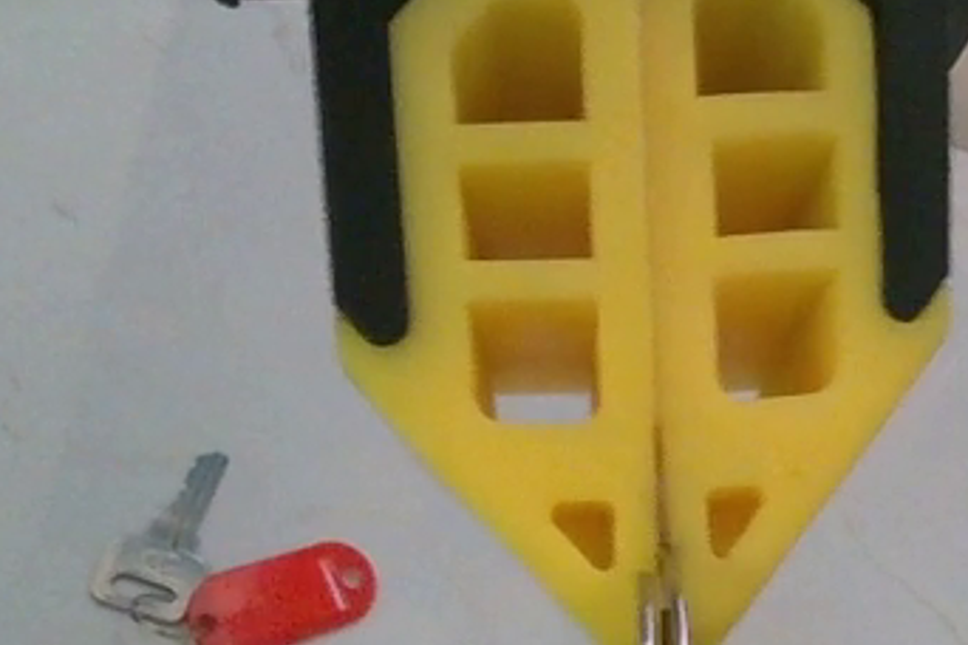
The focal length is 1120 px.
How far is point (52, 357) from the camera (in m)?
0.292
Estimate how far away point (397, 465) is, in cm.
32.2
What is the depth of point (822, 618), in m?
0.360
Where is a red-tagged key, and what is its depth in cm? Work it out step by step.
Position in the image: (253, 609)
Opposite edges: (191, 627), (374, 576)
Size in the image = √((374 - 191)² + (627 - 576)²) = 190 px
Actual size ≈ 4.6 cm
Distance from the camera = focal length × actual size / size in the image = 1120 × 4.6 / 190 = 27.1 cm
